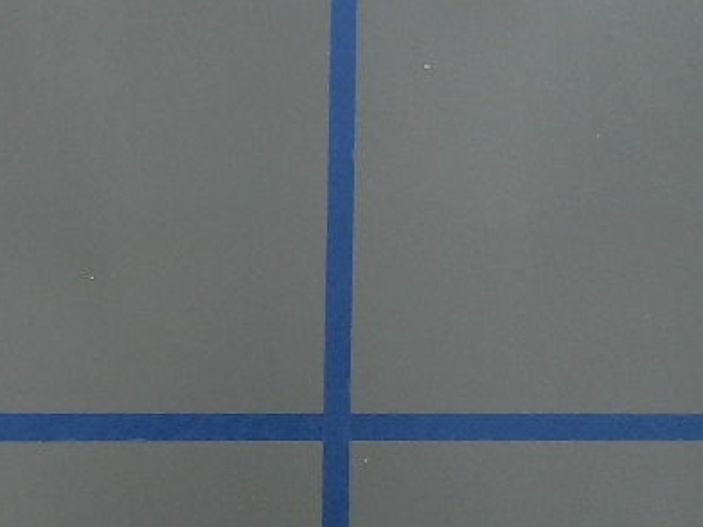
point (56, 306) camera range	29.8 centimetres.
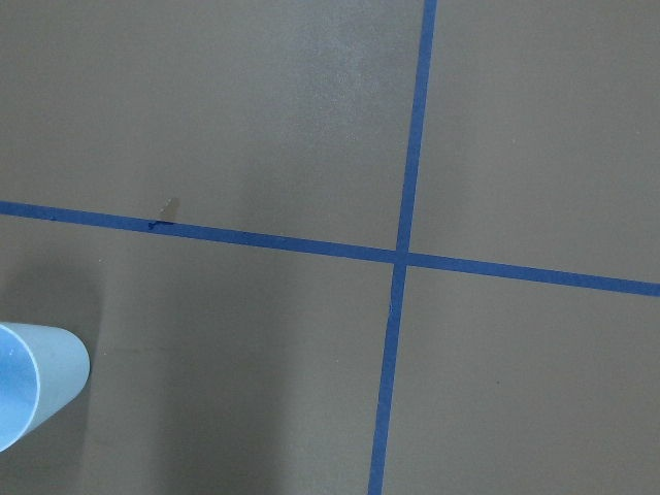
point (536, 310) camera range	36.4 centimetres.
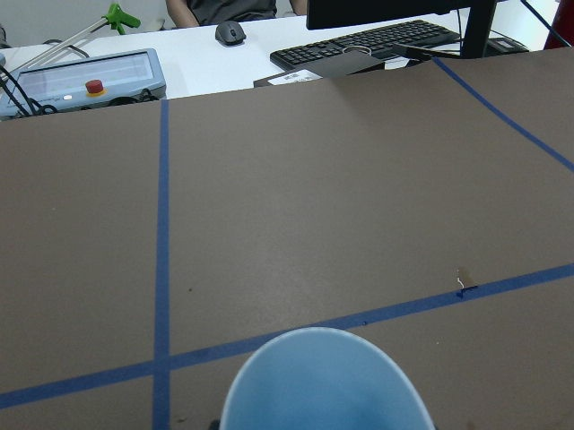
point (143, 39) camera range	107.4 centimetres.
